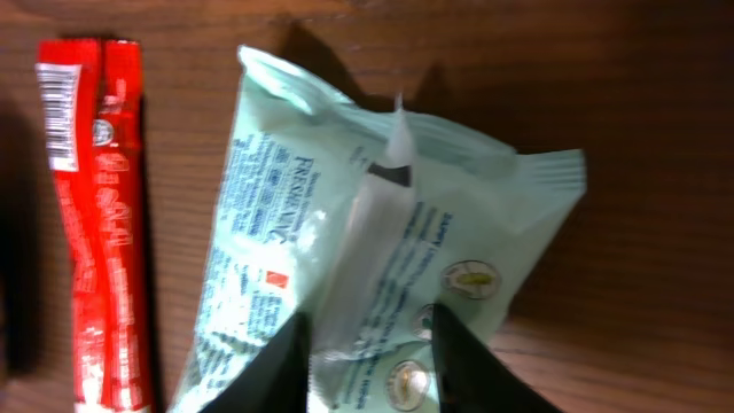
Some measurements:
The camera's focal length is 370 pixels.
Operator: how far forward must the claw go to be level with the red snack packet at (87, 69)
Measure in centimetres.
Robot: 4.5 cm.
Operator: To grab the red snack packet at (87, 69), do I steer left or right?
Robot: Left.
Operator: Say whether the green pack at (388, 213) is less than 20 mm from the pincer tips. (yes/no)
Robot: No.
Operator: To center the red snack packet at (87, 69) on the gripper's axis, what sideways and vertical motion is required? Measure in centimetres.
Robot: Left 8.3 cm, up 6.2 cm.
